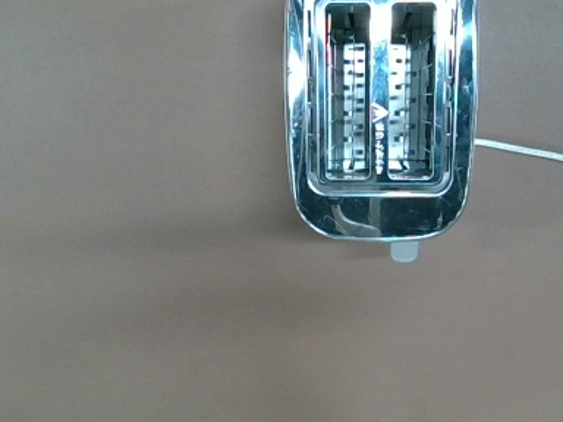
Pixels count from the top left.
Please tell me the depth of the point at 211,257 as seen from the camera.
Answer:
69.4 cm.
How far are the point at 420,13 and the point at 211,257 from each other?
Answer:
37.9 cm.
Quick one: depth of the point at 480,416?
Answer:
68.0 cm.
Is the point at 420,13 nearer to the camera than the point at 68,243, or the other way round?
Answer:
The point at 420,13.
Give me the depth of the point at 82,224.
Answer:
71.1 cm.
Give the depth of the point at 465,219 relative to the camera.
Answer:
64.1 cm.
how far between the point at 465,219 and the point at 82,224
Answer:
45.6 cm.
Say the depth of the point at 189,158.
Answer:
67.7 cm.
